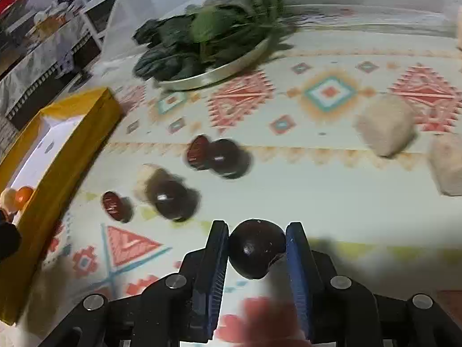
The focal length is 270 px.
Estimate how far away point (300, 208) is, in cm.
17.3
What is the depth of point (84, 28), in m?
1.326
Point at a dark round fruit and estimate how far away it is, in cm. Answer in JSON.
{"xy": [255, 249], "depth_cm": 10.9}
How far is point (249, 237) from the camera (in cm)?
11.2
